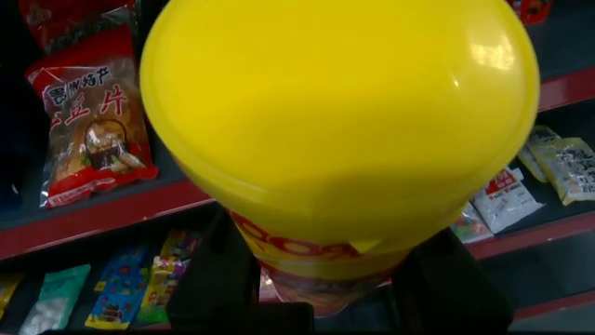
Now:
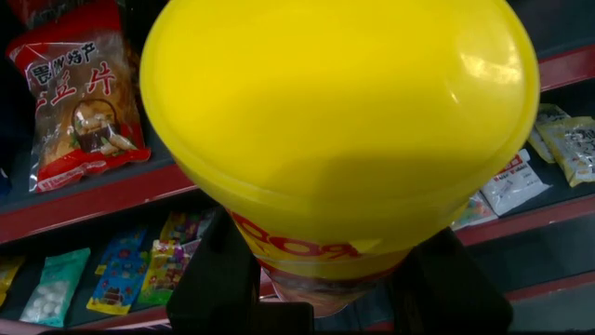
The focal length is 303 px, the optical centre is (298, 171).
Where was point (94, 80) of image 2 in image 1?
[107, 101]
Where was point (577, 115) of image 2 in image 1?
[567, 136]
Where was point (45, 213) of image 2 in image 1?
[54, 228]
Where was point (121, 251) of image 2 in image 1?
[121, 268]
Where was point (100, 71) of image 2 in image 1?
[113, 93]
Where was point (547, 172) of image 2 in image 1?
[540, 191]
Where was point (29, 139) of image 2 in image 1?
[41, 156]
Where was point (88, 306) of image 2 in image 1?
[87, 323]
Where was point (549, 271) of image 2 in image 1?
[548, 290]
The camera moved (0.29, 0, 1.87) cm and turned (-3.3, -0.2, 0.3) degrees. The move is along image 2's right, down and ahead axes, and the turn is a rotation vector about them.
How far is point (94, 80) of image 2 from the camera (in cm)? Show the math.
Same point in image 1: (107, 101)
Lens distortion: small
With the camera's turn undone = (107, 101) rotated by (3.3, 0.2, -0.3) degrees = (105, 84)
Parallax in x = 105 - 94 = 11 px
Pixels from centre = 105 - 298 = -193 px
Depth = (focal length × move right - pixels from centre × move ahead) / parallax = (303 × 0.29 - (-193) × 1.87) / 11 = (87.87 - (-360.91)) / 11 = 448.78 / 11 = 40.8 cm
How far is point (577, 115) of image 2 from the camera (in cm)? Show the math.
Same point in image 1: (567, 136)
Lens distortion: small
With the camera's turn undone = (567, 136) rotated by (3.3, 0.2, -0.3) degrees = (571, 117)
Parallax in x = 571 - 577 = -6 px, too small to triangulate
Estimated depth ≈ 76.3 cm
